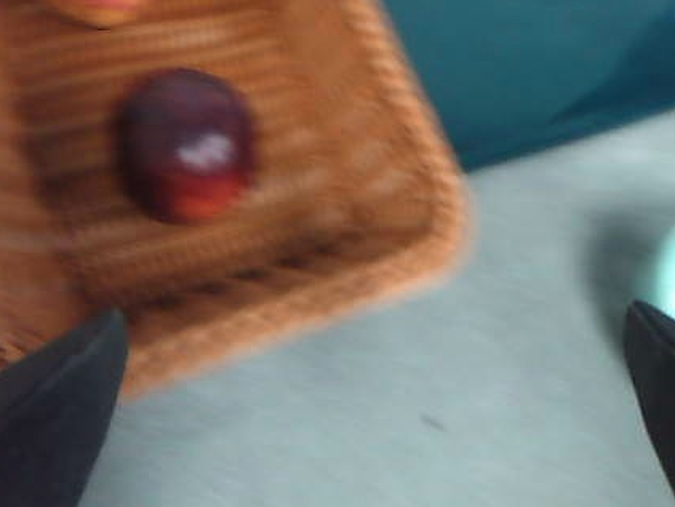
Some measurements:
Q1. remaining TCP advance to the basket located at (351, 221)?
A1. The basket located at (351, 221): 21 centimetres.

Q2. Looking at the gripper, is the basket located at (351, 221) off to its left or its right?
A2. It's left for the basket located at (351, 221).

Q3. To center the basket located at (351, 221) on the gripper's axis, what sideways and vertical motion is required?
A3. Move 1 centimetre left and 8 centimetres down.

